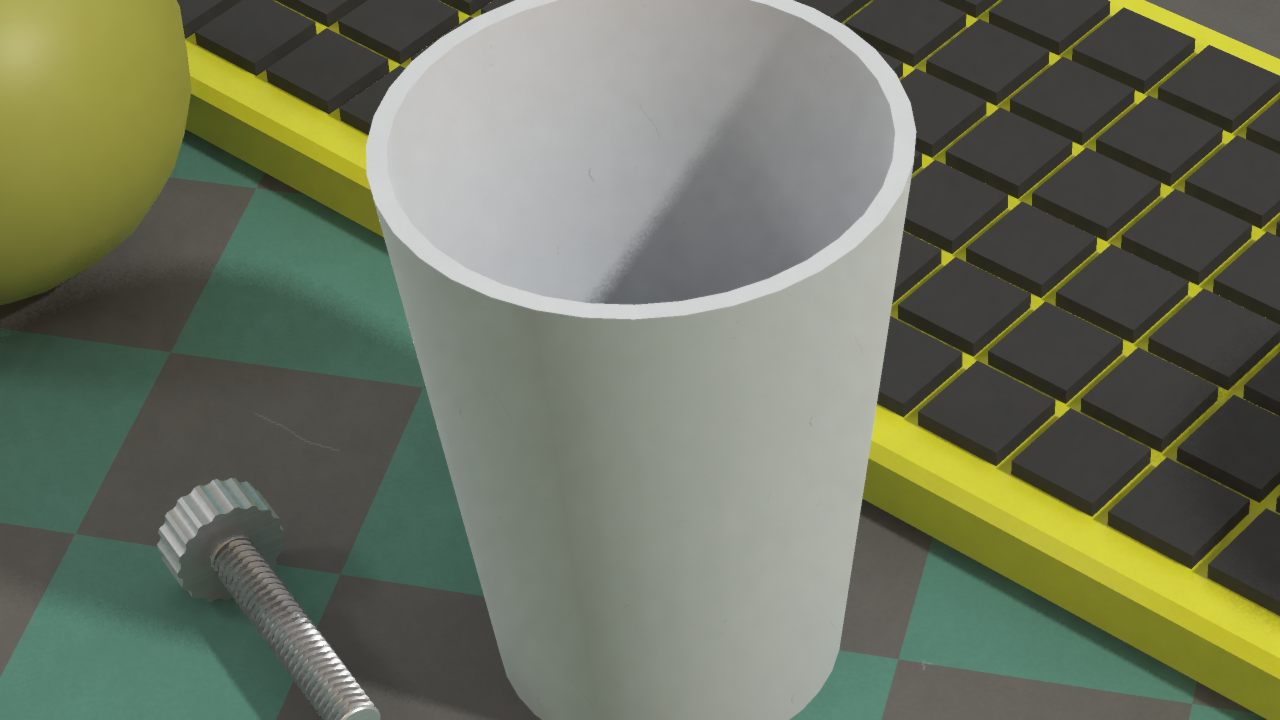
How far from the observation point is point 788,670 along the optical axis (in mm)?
566

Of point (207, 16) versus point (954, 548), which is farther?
point (207, 16)

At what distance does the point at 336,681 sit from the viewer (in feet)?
1.868

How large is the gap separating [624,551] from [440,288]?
52 millimetres

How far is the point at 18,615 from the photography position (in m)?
0.602

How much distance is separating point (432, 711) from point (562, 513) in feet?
0.211

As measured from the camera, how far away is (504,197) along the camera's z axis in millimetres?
563

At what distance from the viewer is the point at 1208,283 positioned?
628mm

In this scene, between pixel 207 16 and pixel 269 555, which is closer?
pixel 269 555

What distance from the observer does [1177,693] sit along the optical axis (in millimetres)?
577

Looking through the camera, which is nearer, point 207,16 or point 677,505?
point 677,505

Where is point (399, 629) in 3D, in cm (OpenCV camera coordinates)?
(-3.9, 4.4, 59.5)

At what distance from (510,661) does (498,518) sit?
0.135 ft

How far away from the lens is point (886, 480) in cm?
60.3

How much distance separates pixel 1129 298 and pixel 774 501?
4.47 inches

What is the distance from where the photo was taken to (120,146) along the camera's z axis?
0.627 meters

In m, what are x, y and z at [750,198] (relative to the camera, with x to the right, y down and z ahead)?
(0.017, -0.025, 0.569)
